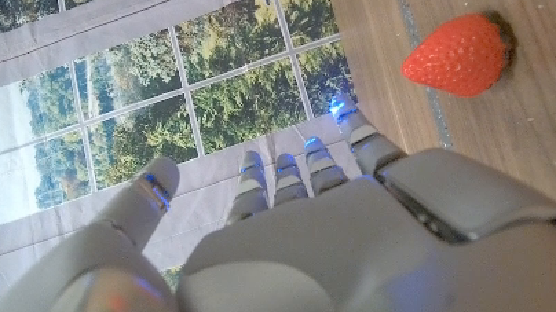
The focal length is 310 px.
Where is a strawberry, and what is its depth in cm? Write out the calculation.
Location: (457, 54)
Endpoints: (436, 29), (492, 85)
Size in the image = √((492 - 436)² + (85 - 29)²) = 79 px
True size ≈ 3.9 cm
Depth = focal length × true size / size in the image = 310 × 3.9 / 79 = 15.3 cm
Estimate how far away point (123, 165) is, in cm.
53.2
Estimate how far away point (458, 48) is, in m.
0.156
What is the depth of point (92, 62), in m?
0.563
